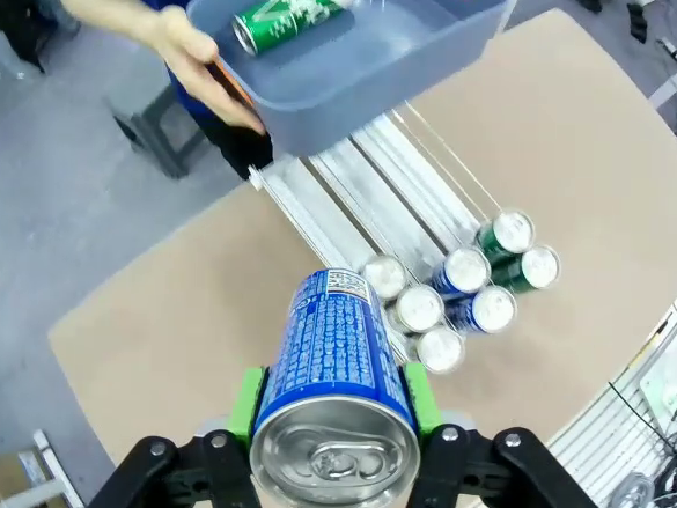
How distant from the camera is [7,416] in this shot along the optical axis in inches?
52.10

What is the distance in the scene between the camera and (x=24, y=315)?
1427mm

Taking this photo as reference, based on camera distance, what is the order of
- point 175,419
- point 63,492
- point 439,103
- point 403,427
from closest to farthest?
1. point 403,427
2. point 175,419
3. point 439,103
4. point 63,492

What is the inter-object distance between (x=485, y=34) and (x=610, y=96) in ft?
1.635

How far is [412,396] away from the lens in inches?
5.33

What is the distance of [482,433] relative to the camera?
54.1 cm

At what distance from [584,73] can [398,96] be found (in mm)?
564

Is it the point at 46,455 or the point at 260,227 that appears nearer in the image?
the point at 260,227

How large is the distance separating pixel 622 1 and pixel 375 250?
106.77 inches

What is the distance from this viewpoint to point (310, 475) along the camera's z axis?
0.390ft

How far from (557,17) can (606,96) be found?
20.6 centimetres

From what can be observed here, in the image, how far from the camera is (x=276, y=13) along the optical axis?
1.224 ft

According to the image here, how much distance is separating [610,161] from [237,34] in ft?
2.112

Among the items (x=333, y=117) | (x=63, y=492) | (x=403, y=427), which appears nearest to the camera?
(x=403, y=427)

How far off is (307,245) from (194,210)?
3.580 ft

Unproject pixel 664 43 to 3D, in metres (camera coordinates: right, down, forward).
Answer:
(2.025, -1.307, 1.760)

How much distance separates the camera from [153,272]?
0.592 meters

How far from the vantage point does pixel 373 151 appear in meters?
0.623

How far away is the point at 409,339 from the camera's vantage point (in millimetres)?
546

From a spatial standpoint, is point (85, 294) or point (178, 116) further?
point (178, 116)

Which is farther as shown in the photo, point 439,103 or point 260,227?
point 439,103

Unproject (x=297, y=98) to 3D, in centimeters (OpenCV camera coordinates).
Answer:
(-4.1, -15.9, 40.6)

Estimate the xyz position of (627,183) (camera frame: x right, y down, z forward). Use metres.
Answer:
(0.522, -0.128, 0.619)
